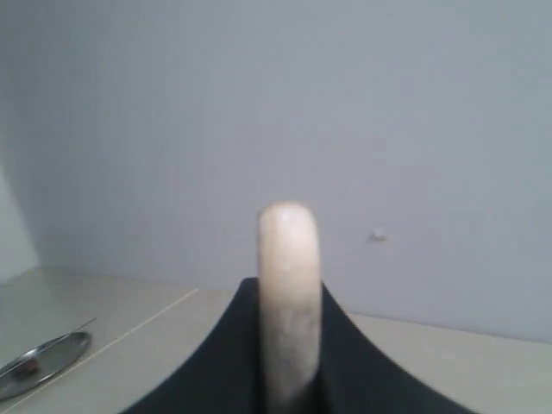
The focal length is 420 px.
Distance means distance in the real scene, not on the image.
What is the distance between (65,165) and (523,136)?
1247 mm

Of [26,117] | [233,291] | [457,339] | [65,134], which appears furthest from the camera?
[26,117]

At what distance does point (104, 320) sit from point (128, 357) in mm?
248

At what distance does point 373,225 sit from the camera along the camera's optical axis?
0.555 metres

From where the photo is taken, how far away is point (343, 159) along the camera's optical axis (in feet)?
1.809

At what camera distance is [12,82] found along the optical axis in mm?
1366

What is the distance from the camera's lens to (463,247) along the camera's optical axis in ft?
1.563

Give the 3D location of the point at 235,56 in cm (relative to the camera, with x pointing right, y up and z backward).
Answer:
(-5.7, 19.8, -63.1)

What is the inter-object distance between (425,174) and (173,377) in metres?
0.448

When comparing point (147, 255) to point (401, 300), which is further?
point (147, 255)

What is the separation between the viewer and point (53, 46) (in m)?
1.060

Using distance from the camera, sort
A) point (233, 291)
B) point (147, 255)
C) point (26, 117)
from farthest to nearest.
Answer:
point (26, 117) → point (147, 255) → point (233, 291)

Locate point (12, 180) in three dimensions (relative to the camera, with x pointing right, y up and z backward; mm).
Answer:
(-1086, 39, -1782)

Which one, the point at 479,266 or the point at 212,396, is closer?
the point at 212,396

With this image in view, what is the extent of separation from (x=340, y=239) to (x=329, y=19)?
0.957ft

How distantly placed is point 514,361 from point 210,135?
0.541 meters

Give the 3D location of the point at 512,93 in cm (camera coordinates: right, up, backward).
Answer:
(21.5, 8.7, -38.8)

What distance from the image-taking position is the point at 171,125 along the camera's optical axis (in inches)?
32.36

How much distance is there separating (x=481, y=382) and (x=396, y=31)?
0.368 metres

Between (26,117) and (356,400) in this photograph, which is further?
(26,117)

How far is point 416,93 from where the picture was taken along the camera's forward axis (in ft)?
1.483

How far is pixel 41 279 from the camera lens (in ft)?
5.359

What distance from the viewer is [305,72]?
547mm
